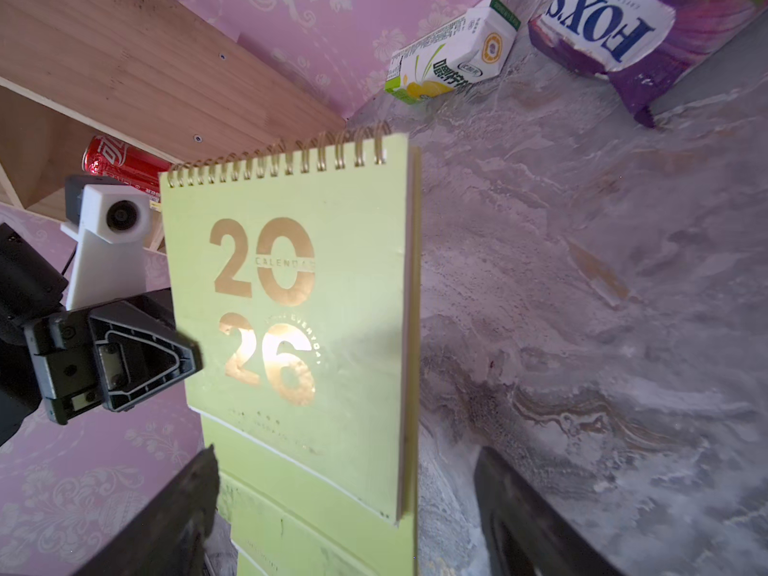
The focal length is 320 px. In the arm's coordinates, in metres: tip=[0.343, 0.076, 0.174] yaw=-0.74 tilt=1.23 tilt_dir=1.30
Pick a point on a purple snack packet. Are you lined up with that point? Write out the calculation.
Purple snack packet: pixel (637, 42)
Going straight down, the gripper lands at: (576, 478)
Offset right in the picture ≈ 0.114 m
Offset up in the picture ≈ 0.209 m
Picture right, in the arm's axes = (cos(yaw), sin(yaw)) = (cos(-0.74), sin(-0.74)) = (0.738, -0.674)
Picture up, in the arm's axes = (-sin(yaw), cos(yaw)) = (0.674, 0.738)
Move = offset right × picture right + offset up × picture up = 0.114 × (0.738, -0.674) + 0.209 × (0.674, 0.738) = (0.225, 0.077) m
Target = tip + move = (0.343, 0.076) + (0.225, 0.077) = (0.568, 0.153) m
Distance to move = √(0.225² + 0.077²) = 0.238 m
Lined up (within 0.02 m)? 0.238 ≥ 0.02, so no
